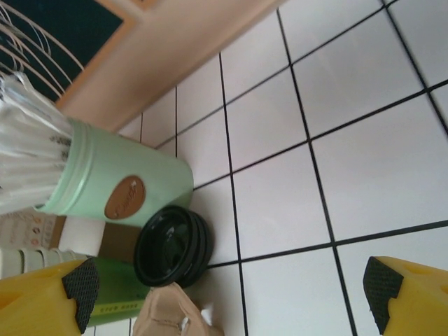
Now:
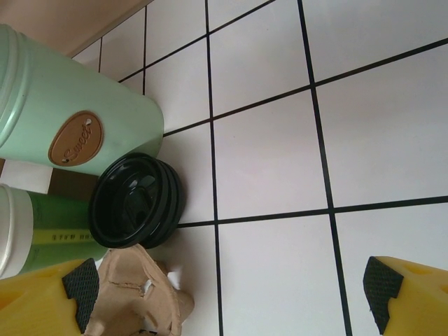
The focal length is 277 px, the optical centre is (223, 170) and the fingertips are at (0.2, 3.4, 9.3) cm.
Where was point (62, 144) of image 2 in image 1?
[114, 202]
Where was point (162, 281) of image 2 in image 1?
[195, 314]
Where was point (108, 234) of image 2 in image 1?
[149, 275]
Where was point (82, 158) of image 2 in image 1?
[129, 212]
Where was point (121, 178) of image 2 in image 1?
[160, 227]
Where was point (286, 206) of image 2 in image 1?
[296, 243]
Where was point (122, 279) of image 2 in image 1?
[162, 316]
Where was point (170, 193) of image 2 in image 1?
[199, 237]
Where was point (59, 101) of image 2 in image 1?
[113, 170]
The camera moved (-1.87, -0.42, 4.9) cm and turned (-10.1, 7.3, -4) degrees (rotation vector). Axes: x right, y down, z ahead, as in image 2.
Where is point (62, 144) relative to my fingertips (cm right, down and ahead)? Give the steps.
Same point in image 1: (114, 202)
Lens distortion: small
Corrected for the turn = (114, 202) rotated by (10.1, -7.3, 4) degrees = (71, 144)
Disparity in x = 71 − 62 = 9 px, too small to triangulate
Depth by eye ≈ 23.1 cm
Right of the camera ≈ -13.6 cm
Down from the camera ≈ -2.2 cm
From the fingertips = (right, down, depth) − fingertips = (-13.6, -2.2, 23.1) − (0.2, 3.4, 9.3) = (-13.8, -5.6, 13.8) cm
Would closing now pinch that exact spot? no
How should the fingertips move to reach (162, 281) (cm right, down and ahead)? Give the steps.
Same point in image 1: (195, 314)
Lens distortion: small
Corrected for the turn = (195, 314) rotated by (10.1, -7.3, 4) degrees = (154, 256)
Disparity in y = 256 − 281 = -25 px
Pixels from centre = 256 − 170 = 86 px
Depth = (focal length × move down − pixels from centre × move ahead) ÷ disparity = (277 × (-0.42) − 86 × 4.9) ÷ (-25) = (-116.34 − 421.4) ÷ (-25) = -537.74 ÷ (-25) = 21.5 cm
Right of the camera = (x − centre x) × depth ÷ focal length = (162 − 223) × 21.5 ÷ 277 = -4.7 cm
Down from the camera = (y − centre y) × depth ÷ focal length = (281 − 170) × 21.5 ÷ 277 = 8.6 cm
From the fingertips = (right, down, depth) − fingertips = (-4.7, 8.6, 21.5) − (0.2, 3.4, 9.3) = (-4.9, 5.2, 12.2) cm
Would closing now pinch that exact spot? no
